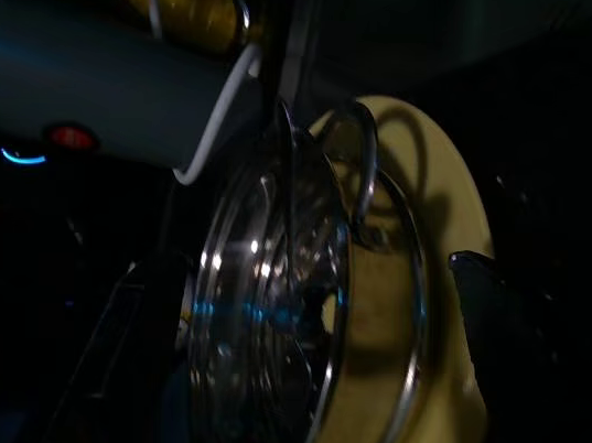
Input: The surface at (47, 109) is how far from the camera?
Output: 0.363 metres
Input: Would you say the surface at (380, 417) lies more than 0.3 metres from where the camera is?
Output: nope
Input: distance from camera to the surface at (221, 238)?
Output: 0.271 metres
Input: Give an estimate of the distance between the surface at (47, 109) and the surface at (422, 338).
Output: 0.349 metres
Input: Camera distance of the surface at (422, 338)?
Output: 0.158 metres
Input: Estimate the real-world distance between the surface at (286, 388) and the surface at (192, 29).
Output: 0.398 metres
